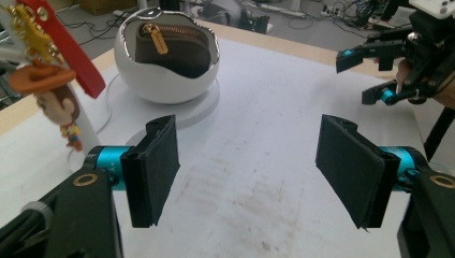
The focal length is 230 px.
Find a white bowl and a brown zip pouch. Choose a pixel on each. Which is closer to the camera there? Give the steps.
White bowl: at (165, 81), depth ≈ 27.0 cm
Brown zip pouch: at (172, 45), depth ≈ 24.0 cm
Depths: 24.0 < 27.0
Closer: brown zip pouch
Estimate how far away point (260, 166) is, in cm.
27.7
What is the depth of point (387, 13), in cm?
221.1
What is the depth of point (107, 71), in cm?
39.6
